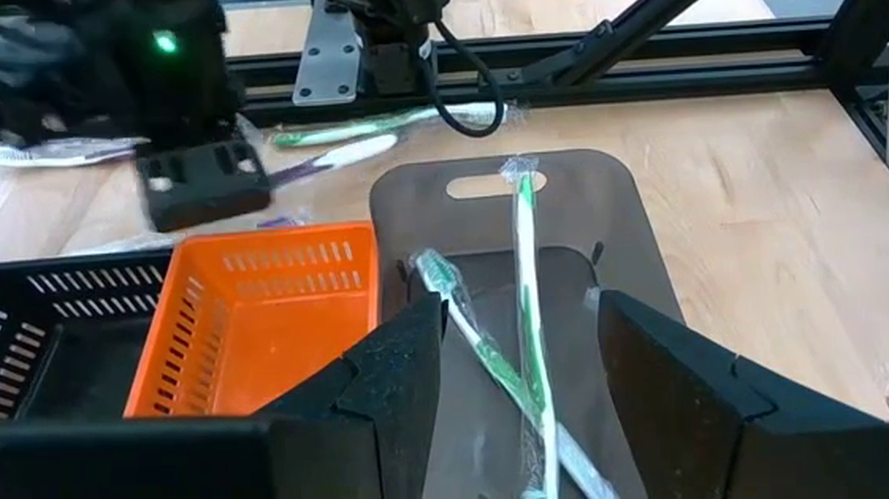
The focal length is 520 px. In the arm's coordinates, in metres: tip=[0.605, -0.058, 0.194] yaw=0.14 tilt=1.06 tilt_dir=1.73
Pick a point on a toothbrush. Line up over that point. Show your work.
Toothbrush: pixel (442, 279)
Where the gripper would land: below the image
Offset right in the image ~ -0.032 m
Offset up in the image ~ 0.114 m
Image right, in the arm's axes = (cos(yaw), sin(yaw)) = (cos(0.14), sin(0.14)) = (0.990, 0.140)
Image up, in the arm's axes = (-sin(yaw), cos(yaw)) = (-0.140, 0.990)
Move = offset right * image right + offset up * image up = -0.032 * (0.990, 0.140) + 0.114 * (-0.140, 0.990) = (-0.048, 0.108) m
Goal = tip + move = (0.605, -0.058) + (-0.048, 0.108) = (0.557, 0.050) m
Length of the move = sqrt((-0.048)**2 + 0.108**2) = 0.118 m
Lined up before the move (within 0.02 m)? 0.118 >= 0.02, so no
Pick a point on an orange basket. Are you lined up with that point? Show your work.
Orange basket: pixel (267, 309)
Where the gripper would land: below the image
Offset right in the image ~ -0.142 m
Offset up in the image ~ 0.106 m
Image right, in the arm's axes = (cos(yaw), sin(yaw)) = (cos(0.14), sin(0.14)) = (0.990, 0.140)
Image up, in the arm's axes = (-sin(yaw), cos(yaw)) = (-0.140, 0.990)
Move = offset right * image right + offset up * image up = -0.142 * (0.990, 0.140) + 0.106 * (-0.140, 0.990) = (-0.155, 0.085) m
Goal = tip + move = (0.605, -0.058) + (-0.155, 0.085) = (0.450, 0.027) m
Length of the move = sqrt((-0.155)**2 + 0.085**2) = 0.177 m
Lined up (within 0.02 m)? 0.177 >= 0.02, so no
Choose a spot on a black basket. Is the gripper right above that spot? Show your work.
Black basket: pixel (56, 314)
Where the gripper would land: below the image
Offset right in the image ~ -0.266 m
Offset up in the image ~ 0.099 m
Image right, in the arm's axes = (cos(yaw), sin(yaw)) = (cos(0.14), sin(0.14)) = (0.990, 0.140)
Image up, in the arm's axes = (-sin(yaw), cos(yaw)) = (-0.140, 0.990)
Move = offset right * image right + offset up * image up = -0.266 * (0.990, 0.140) + 0.099 * (-0.140, 0.990) = (-0.277, 0.061) m
Goal = tip + move = (0.605, -0.058) + (-0.277, 0.061) = (0.328, 0.003) m
Length of the move = sqrt((-0.277)**2 + 0.061**2) = 0.284 m
Lined up (within 0.02 m)? 0.284 >= 0.02, so no
